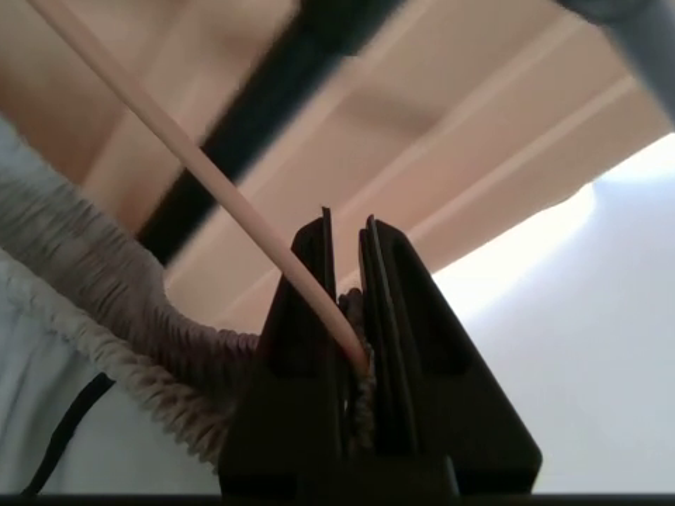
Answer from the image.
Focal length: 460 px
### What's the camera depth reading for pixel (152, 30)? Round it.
34 centimetres

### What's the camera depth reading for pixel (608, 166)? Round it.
73 centimetres

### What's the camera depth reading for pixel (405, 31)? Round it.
43 centimetres

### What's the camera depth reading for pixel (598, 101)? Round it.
59 centimetres

